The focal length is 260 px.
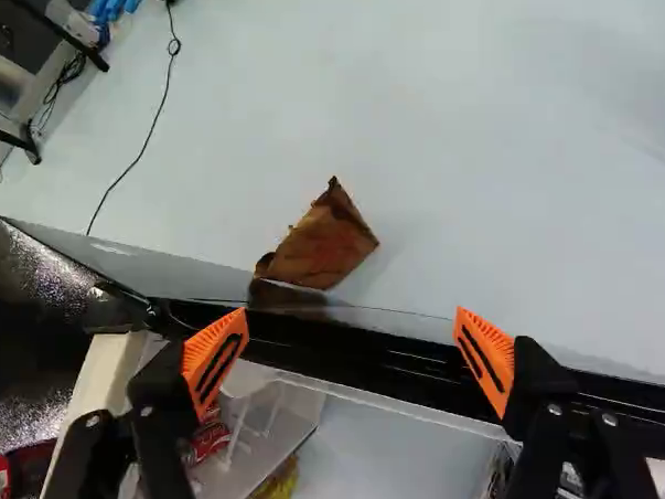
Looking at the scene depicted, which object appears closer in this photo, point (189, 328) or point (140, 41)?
point (189, 328)

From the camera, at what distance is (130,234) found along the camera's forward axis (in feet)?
5.18

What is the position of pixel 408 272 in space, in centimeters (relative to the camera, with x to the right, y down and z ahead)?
(28.6, 8.5, 97.0)

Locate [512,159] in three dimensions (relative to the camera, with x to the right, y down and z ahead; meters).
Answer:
(0.658, -0.329, 0.932)

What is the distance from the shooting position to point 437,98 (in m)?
1.09

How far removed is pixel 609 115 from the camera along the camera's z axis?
0.85m

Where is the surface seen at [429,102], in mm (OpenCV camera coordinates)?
(409, -618, 1100)

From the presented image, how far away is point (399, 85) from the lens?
1171 millimetres

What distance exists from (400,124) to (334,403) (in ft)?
3.74

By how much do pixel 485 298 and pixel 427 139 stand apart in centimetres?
65.9

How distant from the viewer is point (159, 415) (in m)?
0.10

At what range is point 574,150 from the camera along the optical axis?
86.8cm

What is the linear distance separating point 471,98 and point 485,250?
625mm

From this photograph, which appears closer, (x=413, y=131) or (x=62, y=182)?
(x=413, y=131)

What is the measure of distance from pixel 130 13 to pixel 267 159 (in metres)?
2.11

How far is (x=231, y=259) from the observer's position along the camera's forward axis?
128.1 cm

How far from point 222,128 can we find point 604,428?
1.75m

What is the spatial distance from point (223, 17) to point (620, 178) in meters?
2.27

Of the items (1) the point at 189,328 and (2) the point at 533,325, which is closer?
(1) the point at 189,328

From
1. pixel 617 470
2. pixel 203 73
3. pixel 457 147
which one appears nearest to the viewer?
pixel 617 470

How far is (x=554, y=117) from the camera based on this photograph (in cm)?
91.5

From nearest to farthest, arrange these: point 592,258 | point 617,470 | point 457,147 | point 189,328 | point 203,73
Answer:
point 617,470 → point 189,328 → point 592,258 → point 457,147 → point 203,73

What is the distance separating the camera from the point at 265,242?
124.1 cm
